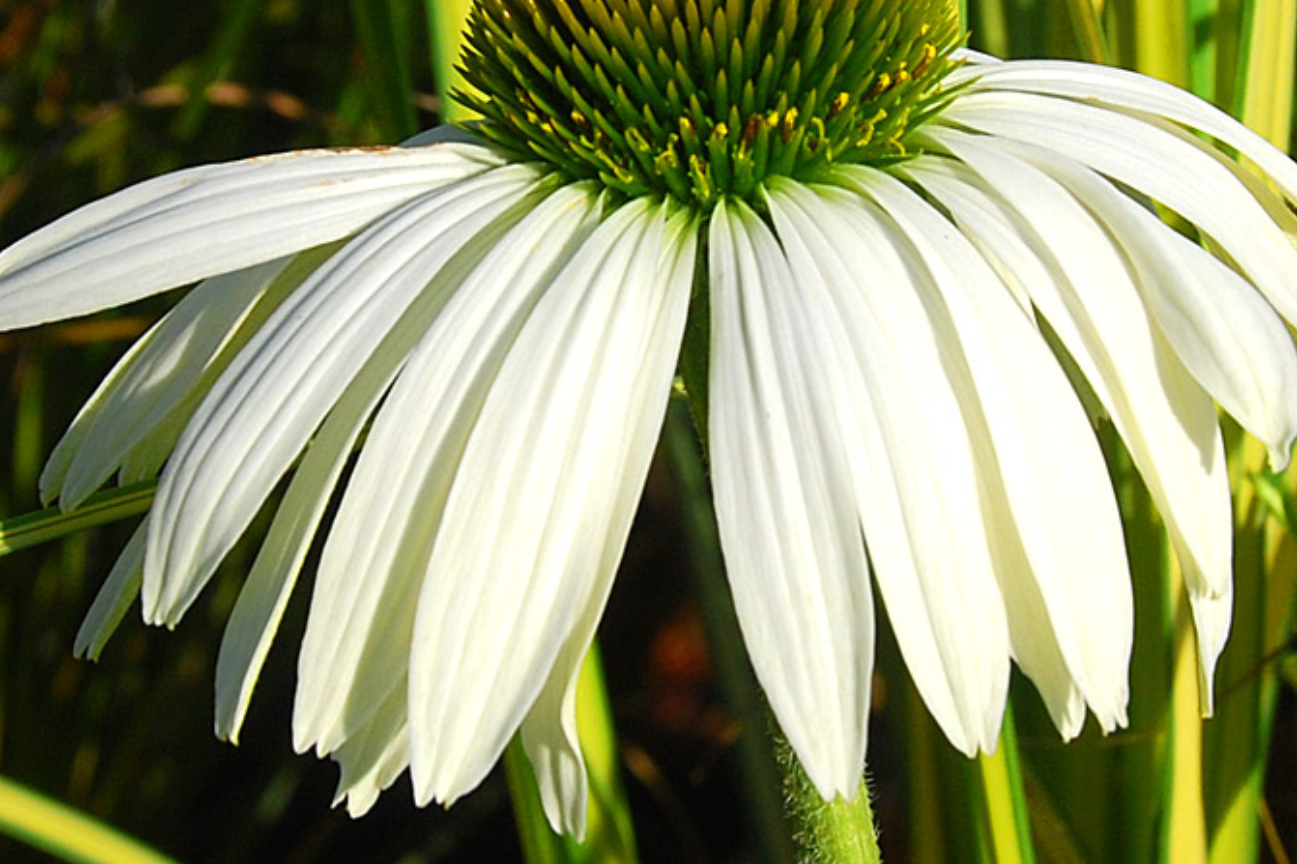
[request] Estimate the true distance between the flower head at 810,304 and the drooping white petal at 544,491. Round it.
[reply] 2 centimetres.
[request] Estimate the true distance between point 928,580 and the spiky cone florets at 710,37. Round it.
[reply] 5 centimetres.
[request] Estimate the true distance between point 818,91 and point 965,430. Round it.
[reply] 4 centimetres.
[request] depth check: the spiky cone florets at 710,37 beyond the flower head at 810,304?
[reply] Yes.
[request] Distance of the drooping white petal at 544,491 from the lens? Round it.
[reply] 16 centimetres.
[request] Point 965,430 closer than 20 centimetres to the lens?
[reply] Yes.
